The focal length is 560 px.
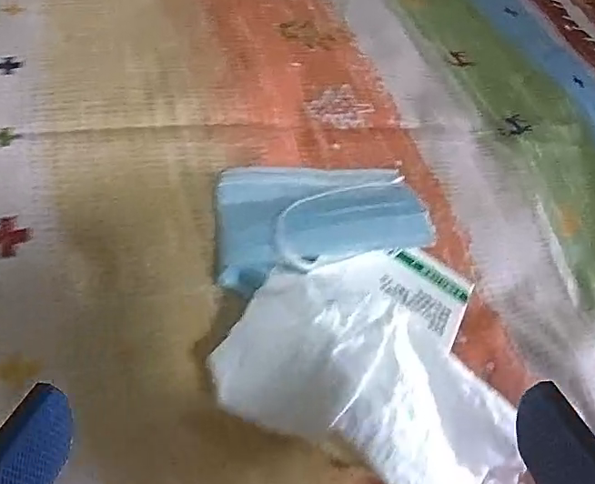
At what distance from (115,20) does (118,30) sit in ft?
0.035

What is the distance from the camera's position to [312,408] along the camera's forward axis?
0.614 ft

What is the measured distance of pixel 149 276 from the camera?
23.2cm

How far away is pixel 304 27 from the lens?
1.231 ft

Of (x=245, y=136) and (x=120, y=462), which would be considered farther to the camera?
(x=245, y=136)

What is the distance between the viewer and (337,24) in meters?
0.392

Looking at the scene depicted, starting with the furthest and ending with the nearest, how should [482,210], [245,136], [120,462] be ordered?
[482,210] > [245,136] > [120,462]

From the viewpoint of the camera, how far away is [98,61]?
294mm

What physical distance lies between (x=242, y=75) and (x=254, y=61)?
1.8cm

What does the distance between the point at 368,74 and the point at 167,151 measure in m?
0.163

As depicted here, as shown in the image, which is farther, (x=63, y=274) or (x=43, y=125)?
(x=43, y=125)

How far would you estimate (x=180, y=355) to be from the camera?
0.712ft

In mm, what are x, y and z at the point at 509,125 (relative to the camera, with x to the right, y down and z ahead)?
(157, -87, 388)

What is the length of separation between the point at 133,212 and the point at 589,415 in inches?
10.12

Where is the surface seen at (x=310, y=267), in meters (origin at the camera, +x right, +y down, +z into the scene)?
(0.005, 0.010, 0.226)

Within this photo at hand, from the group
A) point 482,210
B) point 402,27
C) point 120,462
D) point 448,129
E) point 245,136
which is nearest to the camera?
point 120,462

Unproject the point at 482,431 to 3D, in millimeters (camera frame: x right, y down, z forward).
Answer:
(74, 76, 207)

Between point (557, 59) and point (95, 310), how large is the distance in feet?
1.579

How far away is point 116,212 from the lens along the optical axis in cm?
24.4

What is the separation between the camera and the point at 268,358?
0.196 m

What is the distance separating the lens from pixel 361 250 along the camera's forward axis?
0.760 ft

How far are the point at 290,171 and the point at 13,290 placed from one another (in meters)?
0.142

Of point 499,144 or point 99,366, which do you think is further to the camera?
point 499,144
